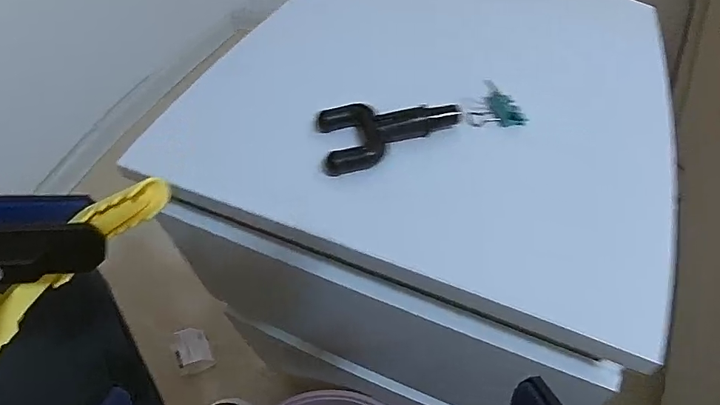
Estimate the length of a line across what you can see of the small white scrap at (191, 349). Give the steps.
True size: about 8.0 cm
Opposite edges: (184, 328), (200, 372)
Size in pixels = sqrt((200 - 184)^2 + (372 - 328)^2) = 47 px
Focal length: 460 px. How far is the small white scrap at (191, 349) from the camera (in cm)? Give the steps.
Depth = focal length * true size / size in pixels = 460 * 8.0 / 47 = 78.3 cm
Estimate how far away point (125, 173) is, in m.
0.30
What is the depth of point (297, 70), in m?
0.32
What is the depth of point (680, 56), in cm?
65.2
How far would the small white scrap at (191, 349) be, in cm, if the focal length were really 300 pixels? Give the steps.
Depth = focal length * true size / size in pixels = 300 * 8.0 / 47 = 51.1 cm
